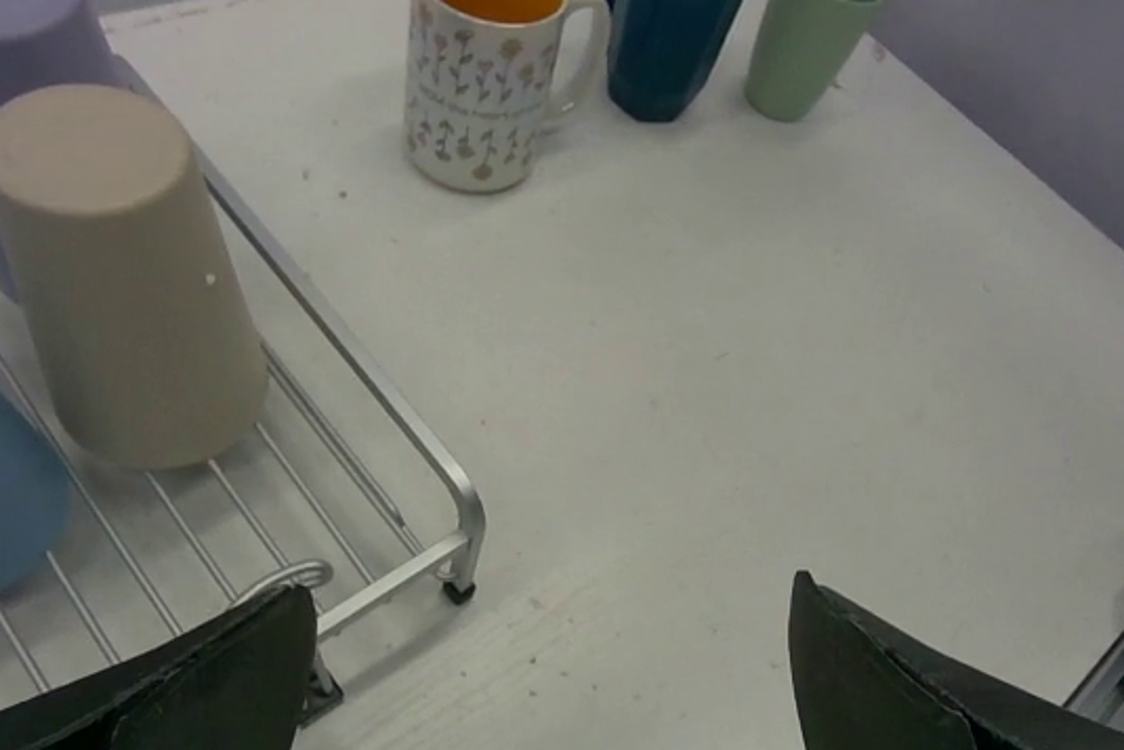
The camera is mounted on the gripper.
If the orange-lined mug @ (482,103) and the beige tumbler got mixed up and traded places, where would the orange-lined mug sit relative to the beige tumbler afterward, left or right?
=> left
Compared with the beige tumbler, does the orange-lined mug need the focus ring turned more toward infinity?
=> yes
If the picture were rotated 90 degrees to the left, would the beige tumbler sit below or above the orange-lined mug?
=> below
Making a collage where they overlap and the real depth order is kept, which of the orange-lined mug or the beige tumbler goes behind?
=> the orange-lined mug
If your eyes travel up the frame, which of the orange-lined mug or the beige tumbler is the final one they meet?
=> the orange-lined mug
